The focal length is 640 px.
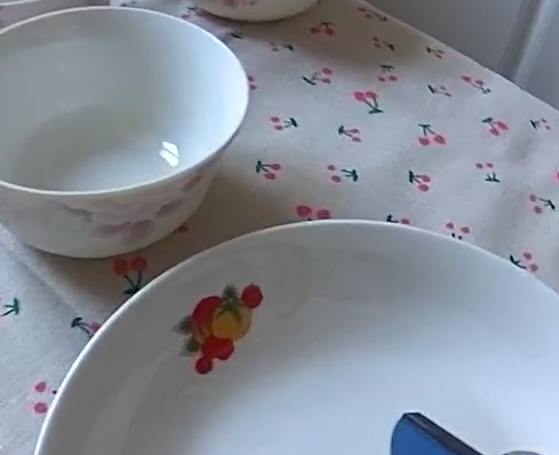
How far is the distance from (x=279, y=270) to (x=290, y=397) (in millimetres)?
40

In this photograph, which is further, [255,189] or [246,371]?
[255,189]

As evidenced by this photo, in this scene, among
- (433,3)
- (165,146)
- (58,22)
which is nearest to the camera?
(58,22)

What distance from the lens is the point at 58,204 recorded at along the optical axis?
180 mm

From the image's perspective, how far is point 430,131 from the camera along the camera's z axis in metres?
0.306

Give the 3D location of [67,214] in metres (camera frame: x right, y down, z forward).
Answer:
(-0.064, -0.004, 0.187)

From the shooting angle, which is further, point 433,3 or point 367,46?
point 433,3

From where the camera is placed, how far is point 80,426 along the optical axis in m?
0.158

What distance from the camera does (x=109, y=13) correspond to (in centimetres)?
24.9

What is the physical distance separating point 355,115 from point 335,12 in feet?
0.326

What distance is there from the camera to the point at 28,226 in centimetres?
19.8

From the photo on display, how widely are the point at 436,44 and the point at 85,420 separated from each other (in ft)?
1.000

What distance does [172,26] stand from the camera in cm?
24.7

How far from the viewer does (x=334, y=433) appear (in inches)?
7.41

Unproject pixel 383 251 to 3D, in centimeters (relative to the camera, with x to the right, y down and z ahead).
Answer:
(3.3, 0.8, 20.5)

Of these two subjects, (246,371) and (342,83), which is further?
(342,83)

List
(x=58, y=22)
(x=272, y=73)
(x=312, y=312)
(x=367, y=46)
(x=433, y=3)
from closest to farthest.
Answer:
1. (x=312, y=312)
2. (x=58, y=22)
3. (x=272, y=73)
4. (x=367, y=46)
5. (x=433, y=3)

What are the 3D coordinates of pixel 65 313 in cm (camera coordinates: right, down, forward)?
(-7.3, 2.9, 21.1)

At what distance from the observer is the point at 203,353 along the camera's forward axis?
0.628 ft

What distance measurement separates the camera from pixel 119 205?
187mm

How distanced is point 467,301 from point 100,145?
0.163 metres

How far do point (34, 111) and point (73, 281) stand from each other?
75 millimetres

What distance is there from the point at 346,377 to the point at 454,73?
0.710ft
